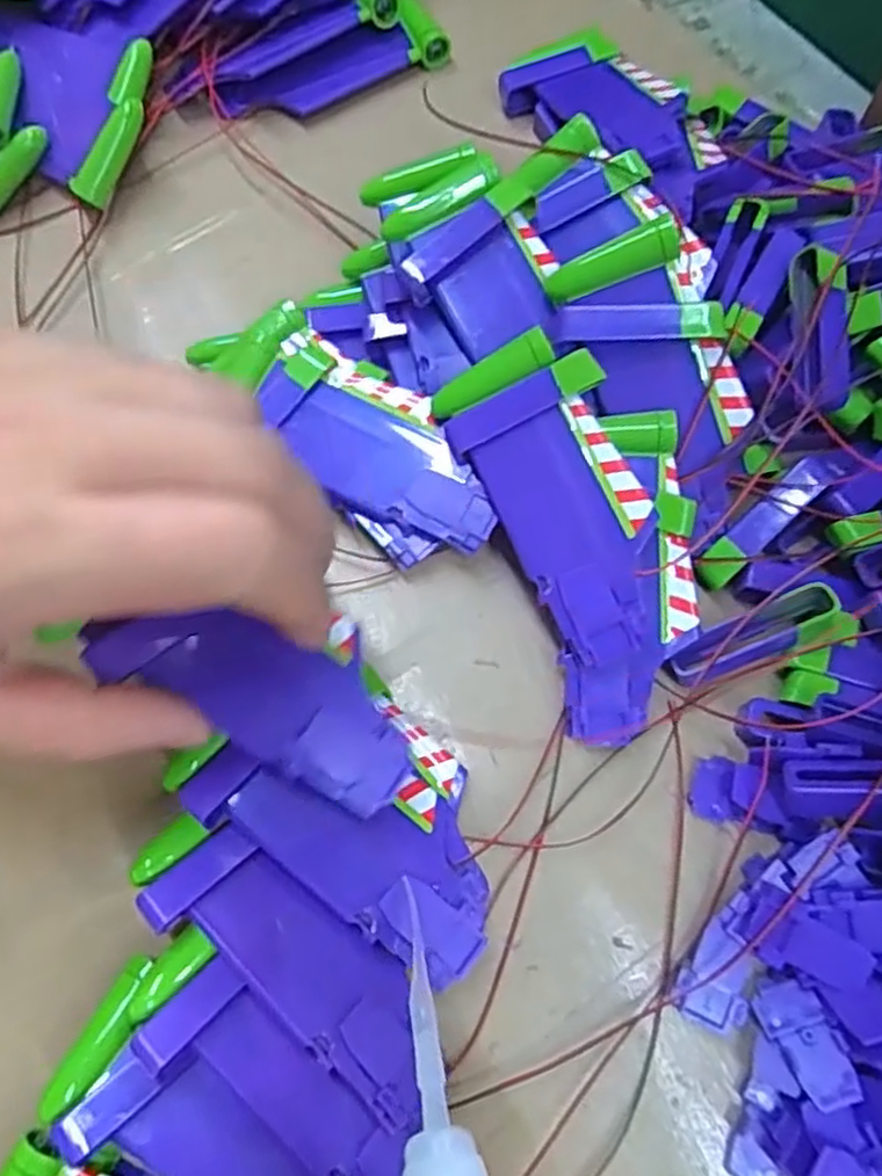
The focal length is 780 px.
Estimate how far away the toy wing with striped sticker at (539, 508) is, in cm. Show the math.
Edge pixels: (492, 354), (645, 722)
Physical span: about 11.0 cm
Apparent span = sqrt((645 - 492)^2 + (722 - 354)^2) = 399 px
Distance = focal length * physical span / apparent span = 780 * 11.0 / 399 = 21.5 cm
